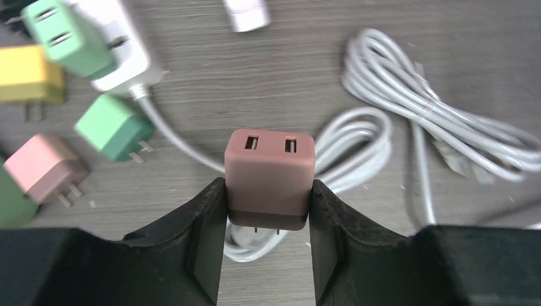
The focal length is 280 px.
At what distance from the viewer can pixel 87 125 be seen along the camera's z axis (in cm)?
22.4

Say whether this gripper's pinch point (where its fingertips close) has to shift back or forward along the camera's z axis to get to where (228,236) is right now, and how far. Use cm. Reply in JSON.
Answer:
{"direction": "forward", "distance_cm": 8.0}

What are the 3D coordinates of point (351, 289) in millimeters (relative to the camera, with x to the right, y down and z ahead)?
(20, 34, 69)

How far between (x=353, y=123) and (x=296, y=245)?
11.9 centimetres

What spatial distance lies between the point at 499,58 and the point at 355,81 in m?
0.143

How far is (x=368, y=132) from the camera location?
233 mm

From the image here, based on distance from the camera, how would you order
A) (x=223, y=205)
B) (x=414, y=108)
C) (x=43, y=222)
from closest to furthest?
(x=223, y=205) < (x=414, y=108) < (x=43, y=222)

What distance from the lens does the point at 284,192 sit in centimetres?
12.4

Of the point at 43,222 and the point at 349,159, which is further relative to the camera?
the point at 43,222

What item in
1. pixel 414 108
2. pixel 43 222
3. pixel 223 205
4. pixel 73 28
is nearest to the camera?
pixel 223 205

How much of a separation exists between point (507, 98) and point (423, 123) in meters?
0.098

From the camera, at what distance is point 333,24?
25.0 centimetres

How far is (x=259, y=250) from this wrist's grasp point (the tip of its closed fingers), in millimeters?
104

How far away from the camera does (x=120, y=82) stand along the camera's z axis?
0.219 m

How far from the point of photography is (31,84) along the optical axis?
0.222 meters

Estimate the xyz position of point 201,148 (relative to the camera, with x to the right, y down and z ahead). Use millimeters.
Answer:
(-62, -6, 250)

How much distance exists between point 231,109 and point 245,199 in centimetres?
13.8

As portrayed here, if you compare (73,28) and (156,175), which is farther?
(156,175)

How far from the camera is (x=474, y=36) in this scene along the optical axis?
25.0cm

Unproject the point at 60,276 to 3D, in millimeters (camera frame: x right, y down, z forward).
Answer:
(-28, 16, 37)

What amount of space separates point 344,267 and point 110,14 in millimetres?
256

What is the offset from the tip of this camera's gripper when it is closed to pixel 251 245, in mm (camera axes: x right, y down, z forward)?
(-13, 57, 79)

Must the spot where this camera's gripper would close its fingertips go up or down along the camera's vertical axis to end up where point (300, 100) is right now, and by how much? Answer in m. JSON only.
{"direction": "up", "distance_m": 0.067}

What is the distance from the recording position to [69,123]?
0.817 feet

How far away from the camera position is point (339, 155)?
246 millimetres

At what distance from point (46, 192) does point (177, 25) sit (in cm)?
18.1

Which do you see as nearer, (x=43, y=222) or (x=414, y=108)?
(x=414, y=108)
